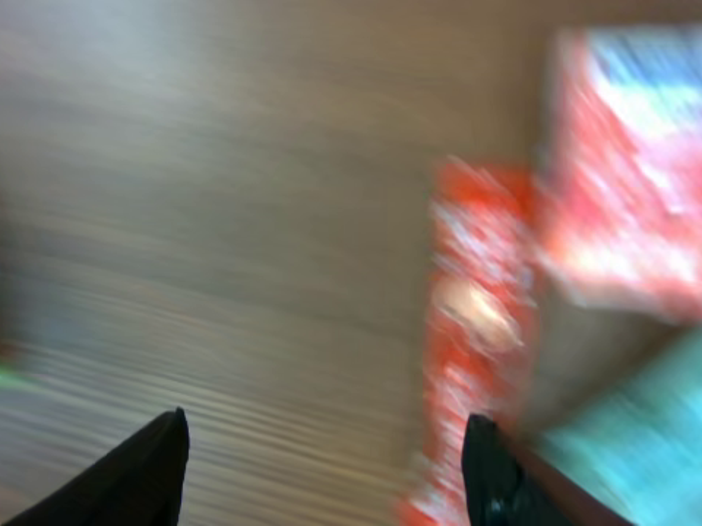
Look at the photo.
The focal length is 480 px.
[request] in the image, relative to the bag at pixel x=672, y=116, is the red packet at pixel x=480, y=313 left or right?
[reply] Left.
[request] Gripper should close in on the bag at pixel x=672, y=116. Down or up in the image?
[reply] Up.
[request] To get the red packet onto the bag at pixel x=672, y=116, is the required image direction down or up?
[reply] Up.
